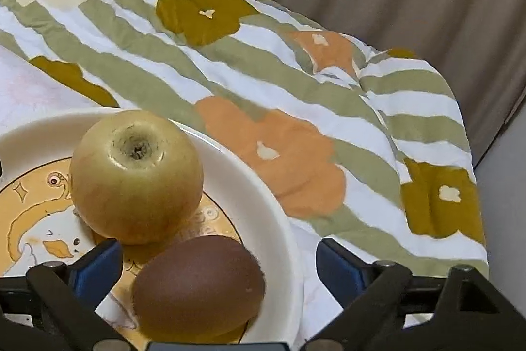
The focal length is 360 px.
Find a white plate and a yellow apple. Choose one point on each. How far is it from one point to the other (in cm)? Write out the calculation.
White plate: at (42, 141), depth ~ 21.6 cm
Yellow apple: at (137, 169), depth ~ 16.9 cm
Offset across the image ~ 7.7 cm
Depth offset = 21.6 - 16.9 = 4.7 cm
Straight-line distance = sqrt(offset across the image**2 + depth offset**2) = sqrt(7.7**2 + 4.7**2) = 9.0 cm
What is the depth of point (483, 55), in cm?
91.7
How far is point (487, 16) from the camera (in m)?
0.843
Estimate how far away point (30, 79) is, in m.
0.292
